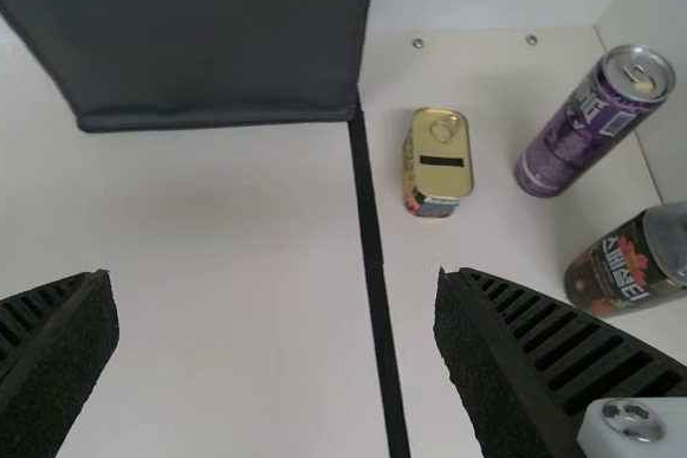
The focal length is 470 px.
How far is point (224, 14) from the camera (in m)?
0.372
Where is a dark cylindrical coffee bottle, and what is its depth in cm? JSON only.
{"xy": [622, 266], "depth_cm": 36.3}
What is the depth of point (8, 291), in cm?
42.8
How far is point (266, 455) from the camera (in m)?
0.383
